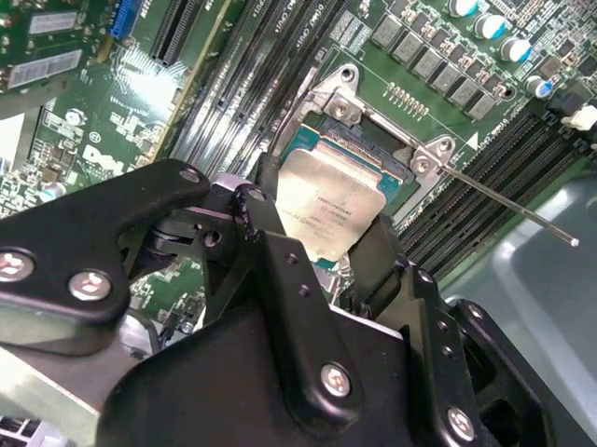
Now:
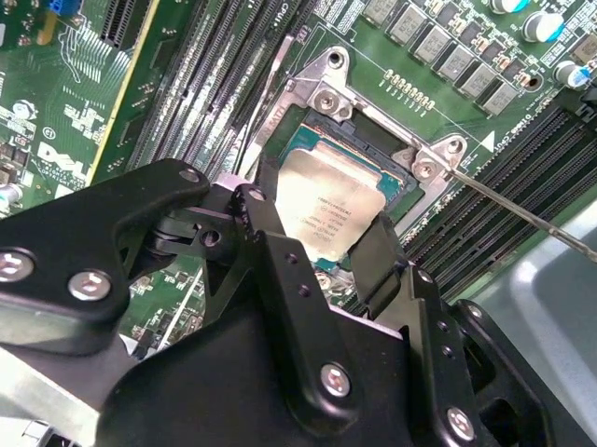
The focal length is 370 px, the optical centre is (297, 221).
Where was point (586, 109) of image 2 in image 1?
[549, 115]
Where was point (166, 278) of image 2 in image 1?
[192, 265]
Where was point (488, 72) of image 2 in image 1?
[472, 85]
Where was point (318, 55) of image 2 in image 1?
[333, 71]
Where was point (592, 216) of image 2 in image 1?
[559, 202]
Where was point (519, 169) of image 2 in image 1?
[498, 164]
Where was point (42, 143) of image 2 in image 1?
[88, 146]
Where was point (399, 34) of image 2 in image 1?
[400, 55]
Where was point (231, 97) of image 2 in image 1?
[258, 105]
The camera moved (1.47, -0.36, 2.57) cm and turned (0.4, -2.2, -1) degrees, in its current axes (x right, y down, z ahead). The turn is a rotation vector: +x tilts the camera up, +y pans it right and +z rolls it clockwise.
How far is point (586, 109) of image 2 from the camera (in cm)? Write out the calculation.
Same point in image 1: (549, 115)
Lens distortion: small
Corrected for the turn = (549, 115) rotated by (-0.4, 2.2, 1) degrees = (572, 120)
Parallax in x = 572 − 586 = -14 px
Pixels from centre = 572 − 297 = 275 px
Depth = (focal length × move right − pixels from centre × move ahead) / parallax = (370 × 1.47 − 275 × 2.57) / (-14) = (543.9 − 706.75) / (-14) = -162.85 / (-14) = 11.6 cm
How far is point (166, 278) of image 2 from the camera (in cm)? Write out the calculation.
Same point in image 1: (192, 265)
Lens distortion: small
Corrected for the turn = (192, 265) rotated by (-0.4, 2.2, 1) degrees = (206, 265)
Parallax in x = 206 − 166 = 40 px
Pixels from centre = 206 − 297 = -91 px
Depth = (focal length × move right − pixels from centre × move ahead) / parallax = (370 × 1.47 − (-91) × 2.57) / 40 = (543.9 − (-233.87)) / 40 = 777.77 / 40 = 19.4 cm
